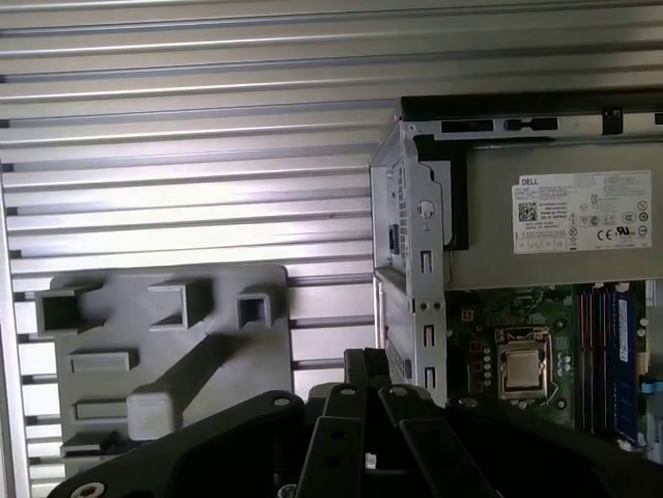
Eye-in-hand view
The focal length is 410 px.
[request] How far into the scene is the spot at (315, 132), counting from the camera? Use cm. Roughly is fine. Format: JSON
[reply] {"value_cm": 37}
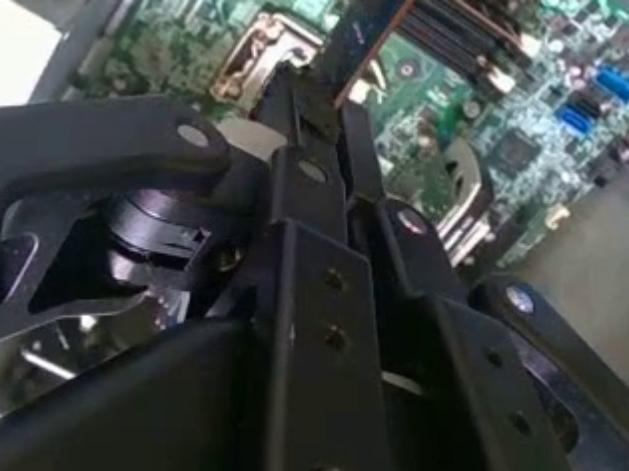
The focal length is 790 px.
[request] How far into the scene is the spot at (108, 188), counting from the camera? Use cm. Roughly is fine. Format: JSON
[reply] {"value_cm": 10}
